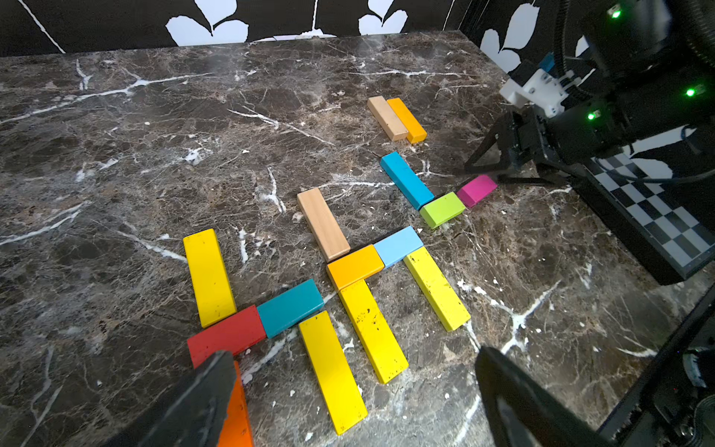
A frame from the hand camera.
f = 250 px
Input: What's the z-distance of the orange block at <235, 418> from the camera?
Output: It's about 199 mm away.
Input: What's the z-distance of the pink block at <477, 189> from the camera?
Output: It's about 368 mm away.
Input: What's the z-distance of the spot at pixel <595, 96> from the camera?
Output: It's about 249 mm away.
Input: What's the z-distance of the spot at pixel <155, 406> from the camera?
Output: It's about 67 mm away.
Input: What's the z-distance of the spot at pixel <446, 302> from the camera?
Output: It's about 281 mm away.
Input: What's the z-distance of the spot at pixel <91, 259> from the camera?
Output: It's about 246 mm away.
